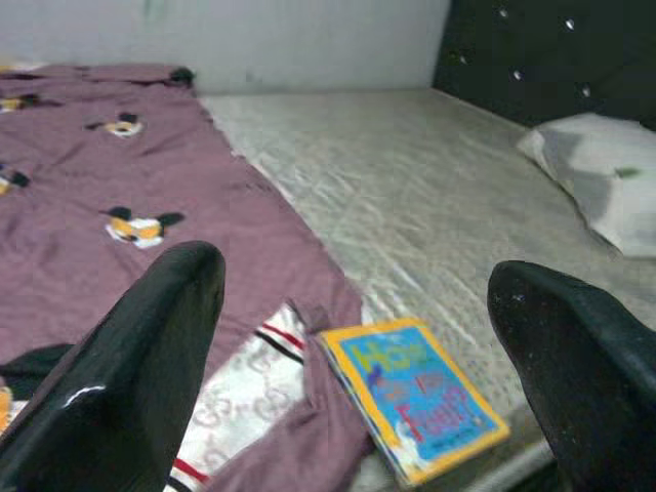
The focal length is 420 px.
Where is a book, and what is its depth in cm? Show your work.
Position in the image: (414, 395)
Opposite edges: (378, 323), (458, 463)
Size in the image = √((458 - 378)² + (463 - 323)²) = 161 px
Actual size ≈ 18.2 cm
Depth = focal length × actual size / size in the image = 420 × 18.2 / 161 = 47.5 cm
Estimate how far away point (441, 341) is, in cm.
57.6
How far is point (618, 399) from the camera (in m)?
0.06
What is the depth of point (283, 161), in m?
1.01
